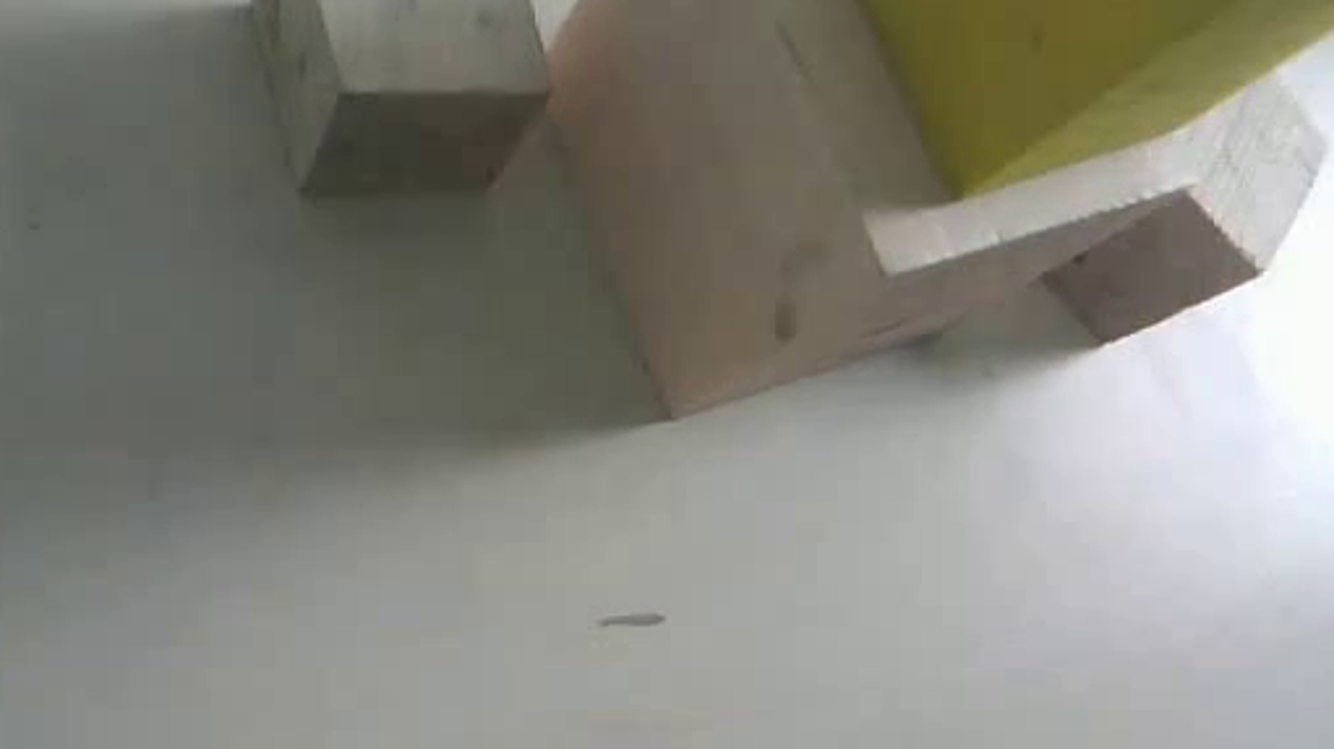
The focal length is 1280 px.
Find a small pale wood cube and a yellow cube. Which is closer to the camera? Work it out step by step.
Small pale wood cube: at (403, 61), depth ≈ 21.5 cm
Yellow cube: at (1040, 63), depth ≈ 17.8 cm
Depths: 17.8 < 21.5
Answer: yellow cube
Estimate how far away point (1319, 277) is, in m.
0.376
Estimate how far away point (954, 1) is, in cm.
18.7
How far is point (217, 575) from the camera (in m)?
0.221
